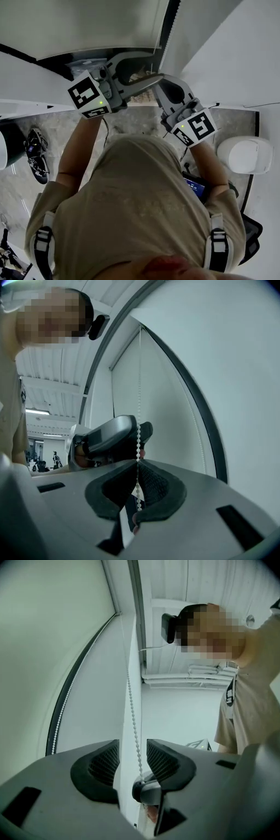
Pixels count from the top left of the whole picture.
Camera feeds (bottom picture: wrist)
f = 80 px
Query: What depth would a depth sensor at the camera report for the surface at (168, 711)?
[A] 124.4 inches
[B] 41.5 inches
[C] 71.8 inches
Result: C
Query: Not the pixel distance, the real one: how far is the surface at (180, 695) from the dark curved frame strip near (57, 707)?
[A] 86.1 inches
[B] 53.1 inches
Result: A
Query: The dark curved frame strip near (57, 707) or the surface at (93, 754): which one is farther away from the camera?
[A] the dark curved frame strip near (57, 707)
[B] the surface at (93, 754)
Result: A
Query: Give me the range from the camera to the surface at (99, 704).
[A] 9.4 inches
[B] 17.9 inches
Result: A
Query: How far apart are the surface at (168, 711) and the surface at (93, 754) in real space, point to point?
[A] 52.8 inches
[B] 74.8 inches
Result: B
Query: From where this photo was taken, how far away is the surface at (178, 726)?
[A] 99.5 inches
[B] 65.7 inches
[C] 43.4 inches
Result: B
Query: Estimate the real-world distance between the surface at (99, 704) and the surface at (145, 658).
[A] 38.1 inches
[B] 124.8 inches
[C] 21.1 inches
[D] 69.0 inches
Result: D
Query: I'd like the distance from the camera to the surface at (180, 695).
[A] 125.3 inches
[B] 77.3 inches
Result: B
